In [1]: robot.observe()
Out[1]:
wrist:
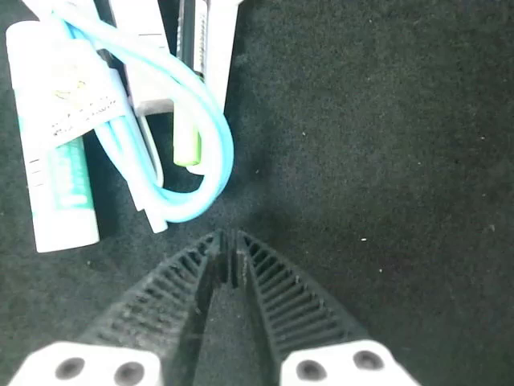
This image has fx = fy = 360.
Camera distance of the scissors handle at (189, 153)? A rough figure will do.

14cm

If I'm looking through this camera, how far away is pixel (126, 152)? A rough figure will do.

15cm

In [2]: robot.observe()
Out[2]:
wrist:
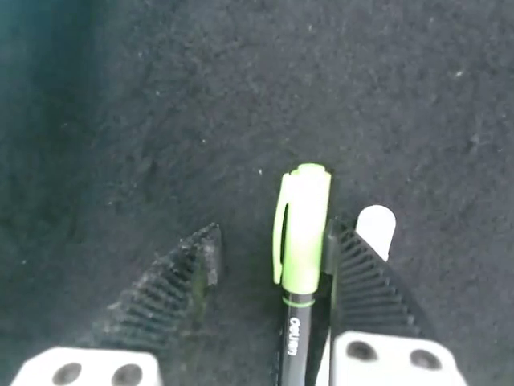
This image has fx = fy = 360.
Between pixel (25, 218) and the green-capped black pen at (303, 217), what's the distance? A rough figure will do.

9cm

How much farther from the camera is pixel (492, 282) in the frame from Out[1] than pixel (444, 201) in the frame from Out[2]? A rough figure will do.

3cm

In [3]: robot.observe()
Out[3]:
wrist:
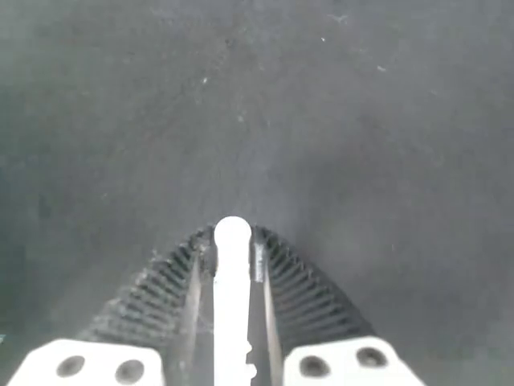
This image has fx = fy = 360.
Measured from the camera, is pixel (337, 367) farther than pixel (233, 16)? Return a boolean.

False

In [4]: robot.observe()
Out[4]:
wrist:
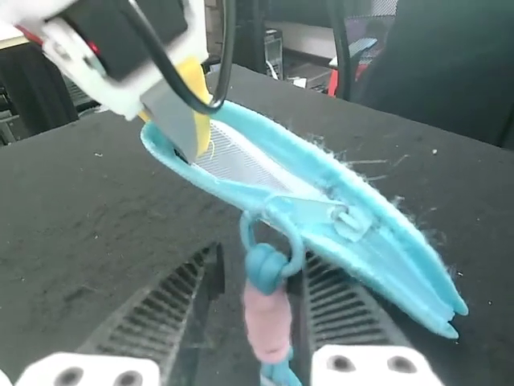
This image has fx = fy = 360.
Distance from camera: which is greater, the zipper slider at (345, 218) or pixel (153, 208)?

Pixel (153, 208)

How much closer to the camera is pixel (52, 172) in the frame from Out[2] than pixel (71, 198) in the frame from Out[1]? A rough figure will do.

3cm

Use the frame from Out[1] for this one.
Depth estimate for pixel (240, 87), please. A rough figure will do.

16cm

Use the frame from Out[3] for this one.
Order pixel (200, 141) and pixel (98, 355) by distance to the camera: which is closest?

Pixel (98, 355)

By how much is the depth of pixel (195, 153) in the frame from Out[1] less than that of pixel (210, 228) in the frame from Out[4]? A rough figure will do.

21cm

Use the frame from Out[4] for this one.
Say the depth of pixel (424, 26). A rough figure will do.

58cm

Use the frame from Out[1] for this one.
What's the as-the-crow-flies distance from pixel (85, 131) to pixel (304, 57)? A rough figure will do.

10cm

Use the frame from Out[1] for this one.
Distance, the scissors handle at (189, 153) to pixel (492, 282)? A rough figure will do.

14cm

